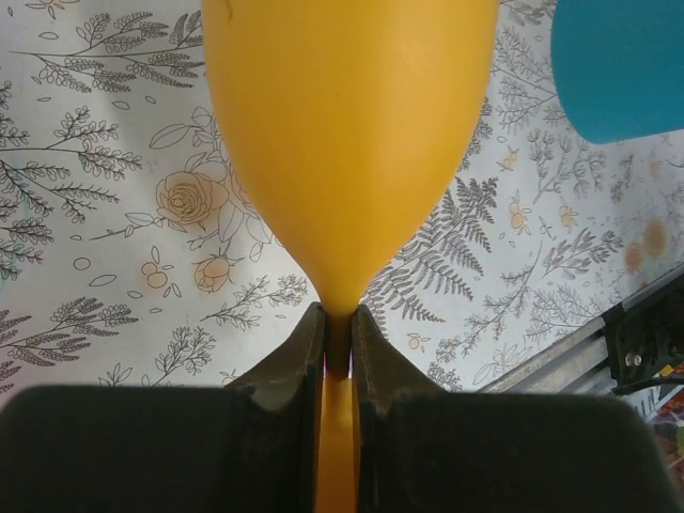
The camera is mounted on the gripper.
Could you estimate how far point [417, 59] is from the camera? Measure in cm.
Answer: 8.9 centimeters.
In the actual world, point [417, 59] is how far from point [626, 113]? Measure in cm.
Answer: 13.3 centimeters.
Which sits in front relative to the camera, point [370, 367] or point [617, 60]?
Answer: Point [370, 367].
Camera-to-point [539, 400] range? Measure in cm.
Answer: 3.4 centimeters.
Estimate depth: point [626, 113]. Measure in cm.
Answer: 17.2 centimeters.
Guess how far point [195, 174] is from the lens. Measure in cm.
Answer: 20.5 centimeters.
